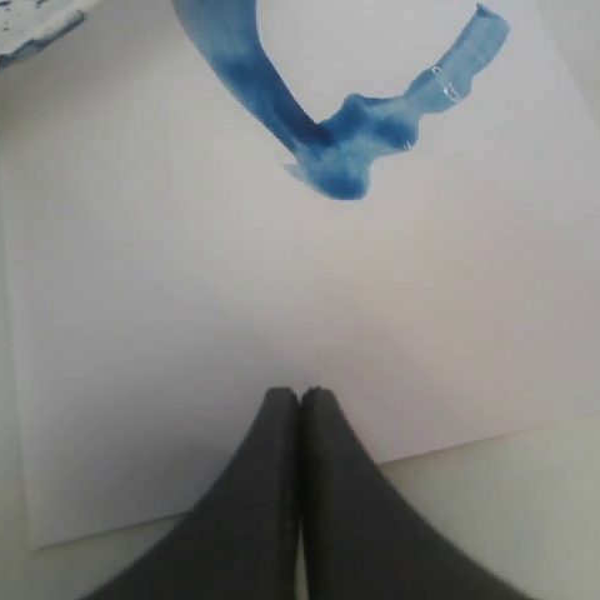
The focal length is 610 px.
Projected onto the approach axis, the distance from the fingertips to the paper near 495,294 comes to 5.9 centimetres.
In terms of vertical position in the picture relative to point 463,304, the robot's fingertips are further down.
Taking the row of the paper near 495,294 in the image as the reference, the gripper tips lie below it.
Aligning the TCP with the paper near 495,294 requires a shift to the right.
